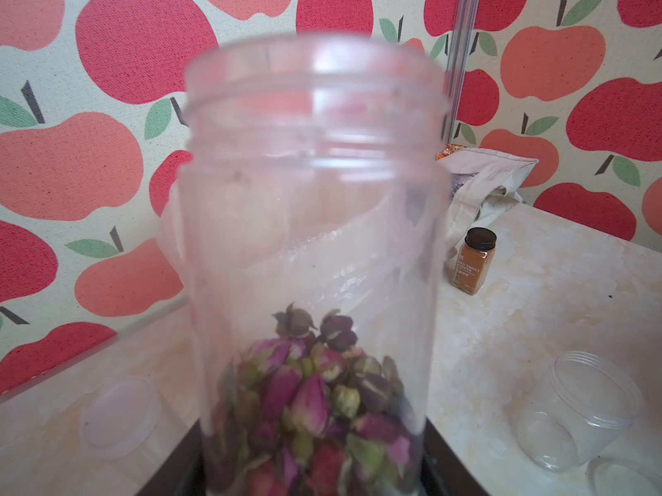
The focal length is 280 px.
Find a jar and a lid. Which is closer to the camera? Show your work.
Jar: pixel (584, 404), depth ≈ 24.5 cm
Lid: pixel (481, 240), depth ≈ 44.1 cm
Depths: 24.5 < 44.1
Answer: jar
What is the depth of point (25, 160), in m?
0.37
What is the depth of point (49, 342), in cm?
47.3
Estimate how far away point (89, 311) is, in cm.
49.1
